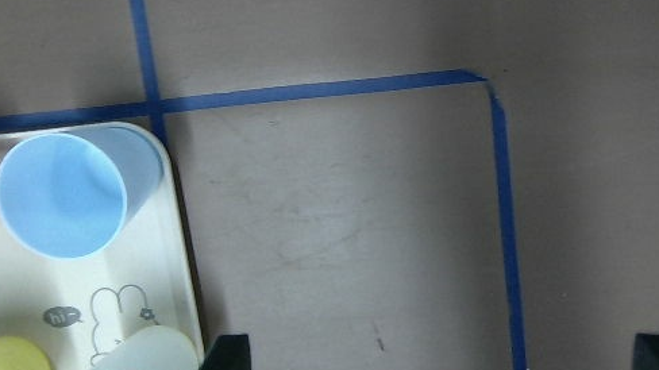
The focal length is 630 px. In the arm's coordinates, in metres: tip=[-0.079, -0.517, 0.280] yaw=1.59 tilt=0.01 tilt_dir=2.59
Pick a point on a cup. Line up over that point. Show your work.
Cup: pixel (73, 187)
Where the gripper would land: (417, 160)
Offset right in the picture: about -0.236 m
Offset up in the picture: about -0.010 m
Picture right, in the arm's axes = (cos(yaw), sin(yaw)) = (cos(1.59), sin(1.59)) = (-0.019, 1.000)
Picture up, in the arm's axes = (-sin(yaw), cos(yaw)) = (-1.000, -0.019)
Move = offset right * picture right + offset up * picture up = -0.236 * (-0.019, 1.000) + (-0.010) * (-1.000, -0.019) = (0.014, -0.236) m
Goal = tip + move = (-0.079, -0.517) + (0.014, -0.236) = (-0.065, -0.753) m
Distance to move = sqrt(0.014^2 + (-0.236)^2) = 0.236 m
Lined up before the move (within 0.02 m)? 0.236 >= 0.02, so no
